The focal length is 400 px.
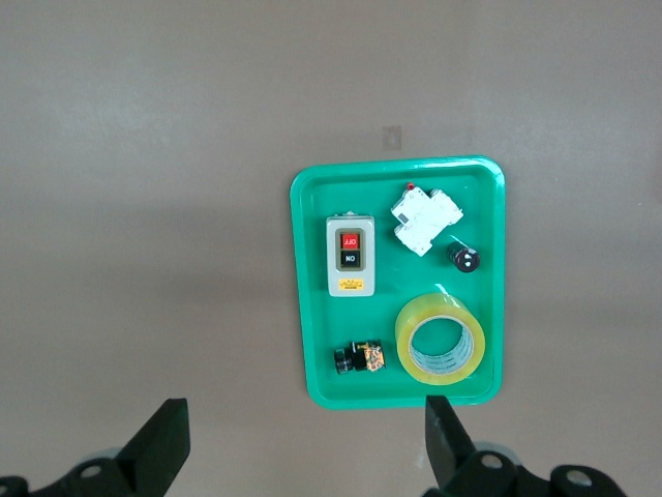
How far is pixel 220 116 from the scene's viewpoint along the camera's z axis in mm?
508

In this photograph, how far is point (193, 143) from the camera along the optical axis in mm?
517

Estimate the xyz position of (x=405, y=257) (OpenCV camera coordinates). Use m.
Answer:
(0.095, 0.006, 0.532)

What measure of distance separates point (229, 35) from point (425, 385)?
1.730 feet

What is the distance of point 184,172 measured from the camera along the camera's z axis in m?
0.525

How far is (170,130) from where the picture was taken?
0.515 meters

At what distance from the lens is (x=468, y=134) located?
497 mm

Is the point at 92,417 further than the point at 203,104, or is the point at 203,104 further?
the point at 92,417

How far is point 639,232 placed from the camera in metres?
0.512

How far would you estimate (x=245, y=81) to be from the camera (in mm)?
497

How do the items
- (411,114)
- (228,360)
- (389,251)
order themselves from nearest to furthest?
(411,114) → (389,251) → (228,360)

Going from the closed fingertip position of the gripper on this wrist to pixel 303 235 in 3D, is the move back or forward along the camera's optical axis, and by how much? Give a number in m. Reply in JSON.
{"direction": "forward", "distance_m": 0.342}

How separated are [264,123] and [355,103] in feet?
0.385

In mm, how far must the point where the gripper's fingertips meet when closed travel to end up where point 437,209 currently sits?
365

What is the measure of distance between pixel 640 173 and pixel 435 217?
0.267m

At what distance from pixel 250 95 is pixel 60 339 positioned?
0.448 meters

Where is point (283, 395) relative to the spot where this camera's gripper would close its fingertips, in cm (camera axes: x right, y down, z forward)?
(-6.3, 14.5, 42.1)

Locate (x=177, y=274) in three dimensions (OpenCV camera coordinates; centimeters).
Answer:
(-21.8, 3.0, 55.5)

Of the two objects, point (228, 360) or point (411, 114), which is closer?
point (411, 114)

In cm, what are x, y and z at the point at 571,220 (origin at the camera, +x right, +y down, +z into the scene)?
(30.6, -4.2, 51.3)

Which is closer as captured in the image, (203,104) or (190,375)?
(203,104)

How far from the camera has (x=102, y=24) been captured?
1.615 ft

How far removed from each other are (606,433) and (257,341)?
0.520 meters

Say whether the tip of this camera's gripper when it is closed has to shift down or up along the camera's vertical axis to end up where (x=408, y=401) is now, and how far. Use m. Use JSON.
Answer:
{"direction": "down", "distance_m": 0.144}

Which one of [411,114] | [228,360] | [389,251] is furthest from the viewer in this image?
[228,360]

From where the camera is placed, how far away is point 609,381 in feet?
1.824

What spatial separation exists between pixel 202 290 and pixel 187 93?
25.9cm
